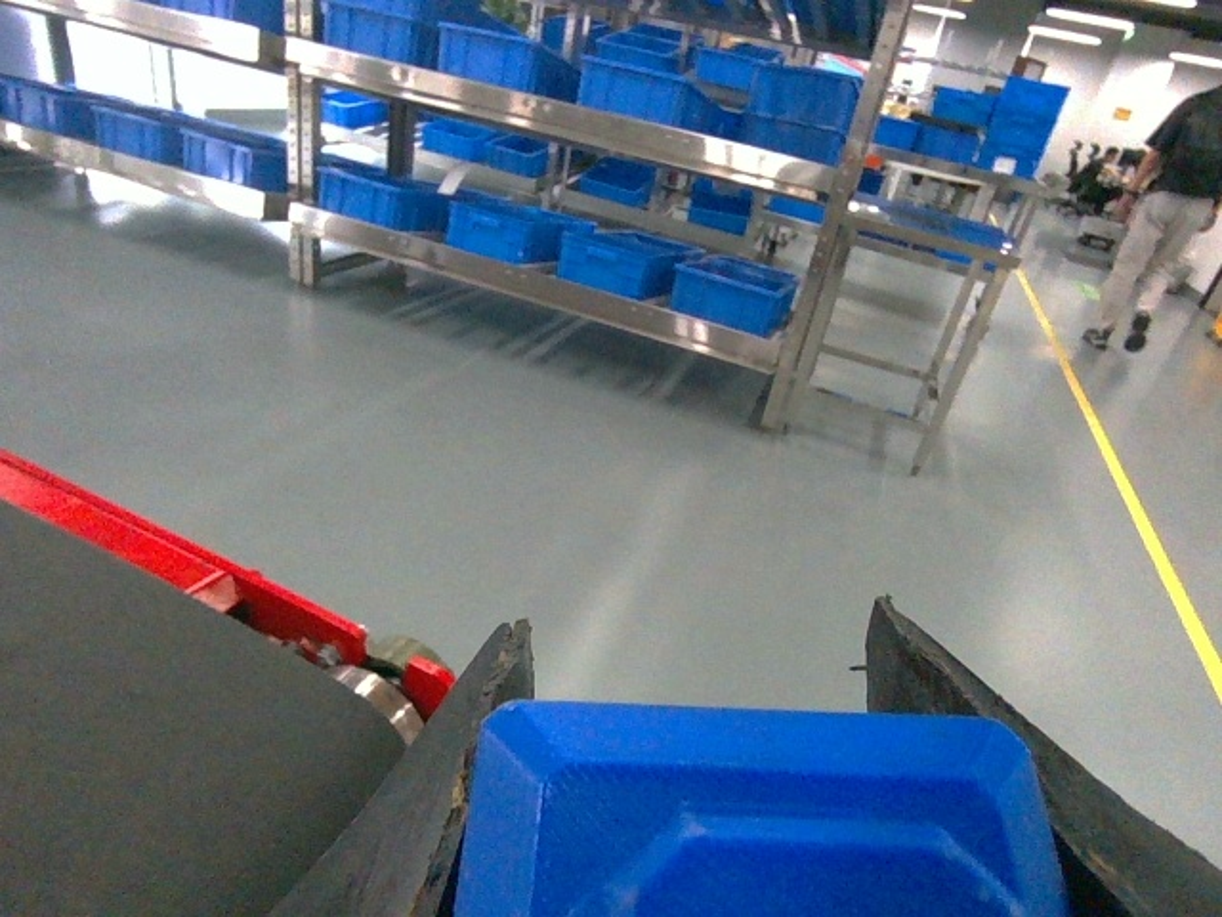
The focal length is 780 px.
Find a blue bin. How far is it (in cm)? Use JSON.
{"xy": [608, 807], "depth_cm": 5.9}
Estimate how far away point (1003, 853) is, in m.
0.07
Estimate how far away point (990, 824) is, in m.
0.07
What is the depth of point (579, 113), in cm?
235.7
